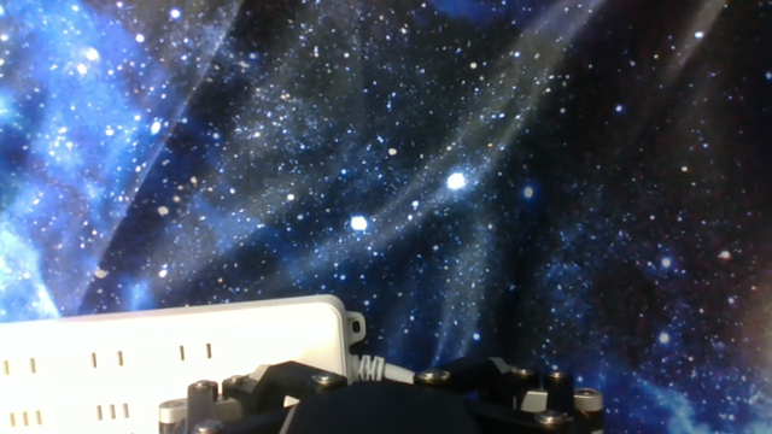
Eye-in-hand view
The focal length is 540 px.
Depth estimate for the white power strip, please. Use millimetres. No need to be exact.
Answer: 260 mm.
